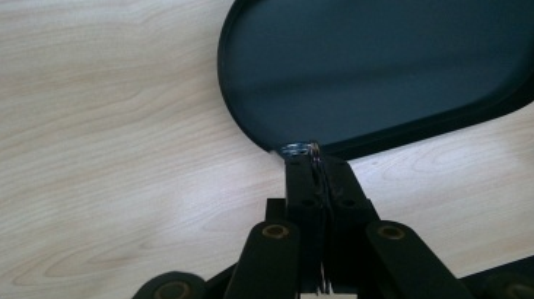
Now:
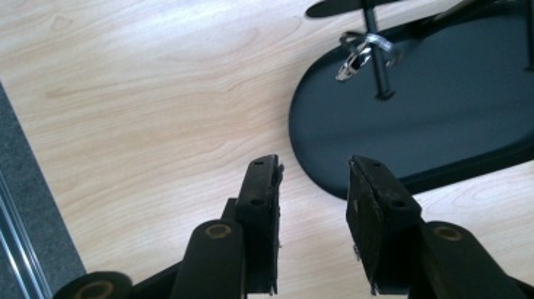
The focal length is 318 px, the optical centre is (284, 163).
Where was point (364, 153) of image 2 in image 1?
[312, 107]
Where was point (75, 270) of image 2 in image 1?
hidden
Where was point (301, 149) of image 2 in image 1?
[237, 100]
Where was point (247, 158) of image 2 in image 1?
[171, 110]
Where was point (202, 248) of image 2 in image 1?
on the gripper
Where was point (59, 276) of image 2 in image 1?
out of view
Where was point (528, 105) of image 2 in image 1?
[498, 56]
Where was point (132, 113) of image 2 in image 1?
[13, 46]
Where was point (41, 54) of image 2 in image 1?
out of view
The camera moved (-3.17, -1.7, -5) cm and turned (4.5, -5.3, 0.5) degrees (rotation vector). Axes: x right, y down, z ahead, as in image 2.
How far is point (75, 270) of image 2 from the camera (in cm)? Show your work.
Same point in image 1: hidden, so can't triangulate
Depth ~ 99.4 cm
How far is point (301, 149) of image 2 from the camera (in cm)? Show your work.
Same point in image 1: (237, 100)
Lens distortion: small
Corrected for the turn = (237, 100) rotated by (-4.5, 5.3, -0.5) degrees = (267, 126)
Shift in x = 267 - 301 = -34 px
Pixels from centre = 267 - 284 = -17 px
Depth = (focal length * move right - pixels from centre * move ahead) / shift = (318 * (-3.17) - (-17) * (-5)) / (-34) = (-1008.06 - 85) / (-34) = -1093.06 / (-34) = 32.1 cm
